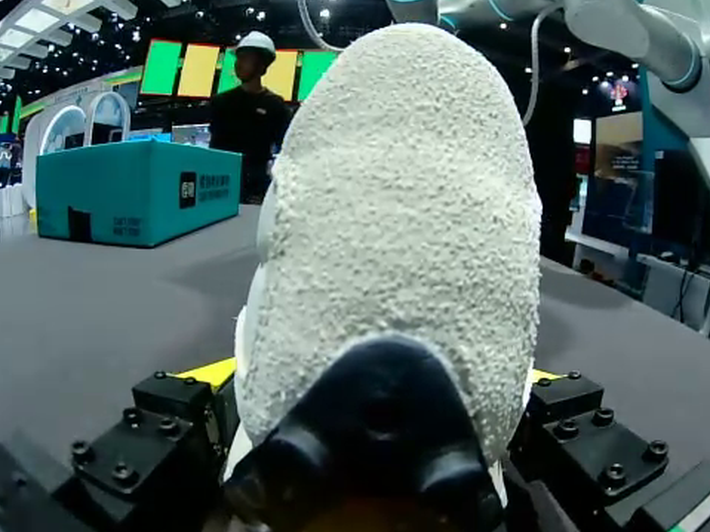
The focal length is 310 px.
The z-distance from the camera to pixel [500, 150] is 2.3 inches.
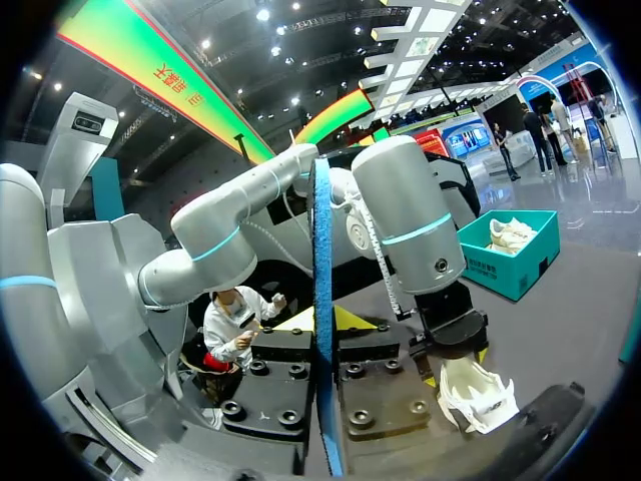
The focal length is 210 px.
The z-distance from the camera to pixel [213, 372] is 53.2 inches.
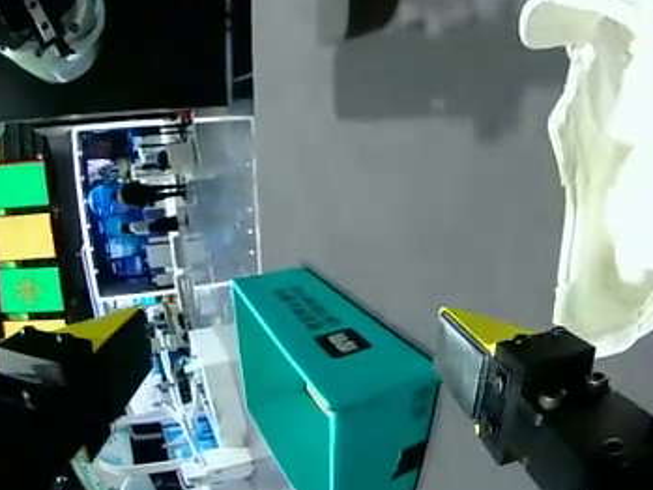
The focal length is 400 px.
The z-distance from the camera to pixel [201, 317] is 241.9 inches.
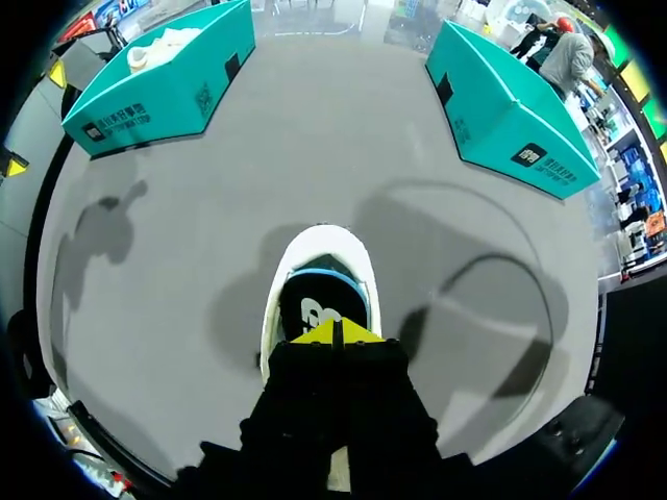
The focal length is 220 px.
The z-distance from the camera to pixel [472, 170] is 11.4 inches.
